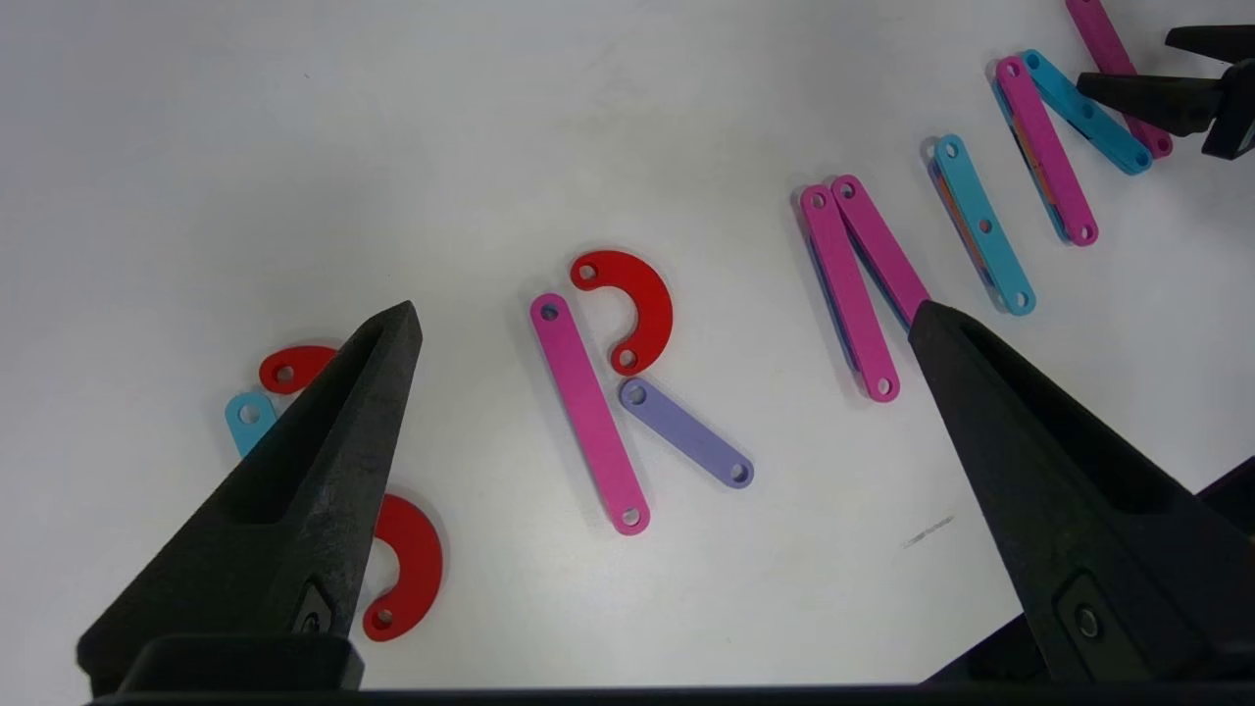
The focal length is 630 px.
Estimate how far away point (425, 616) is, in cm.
31.3
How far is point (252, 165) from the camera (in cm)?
31.3
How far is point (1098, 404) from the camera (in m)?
0.40
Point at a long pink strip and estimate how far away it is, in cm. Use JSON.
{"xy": [829, 238], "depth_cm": 35.8}
